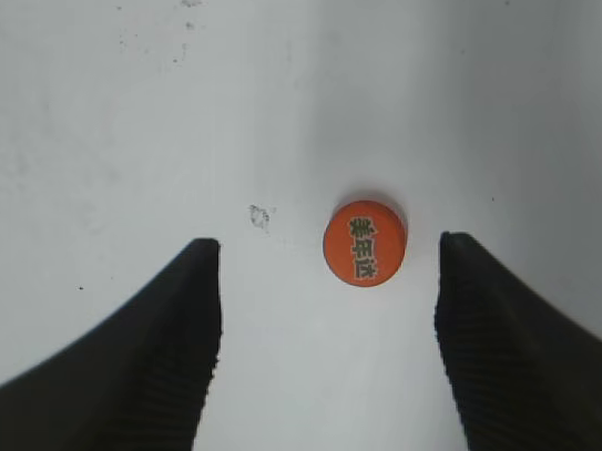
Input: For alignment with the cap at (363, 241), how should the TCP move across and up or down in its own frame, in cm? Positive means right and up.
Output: (+1.2, -2.6)
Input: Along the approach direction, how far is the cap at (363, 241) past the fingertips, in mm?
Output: 56
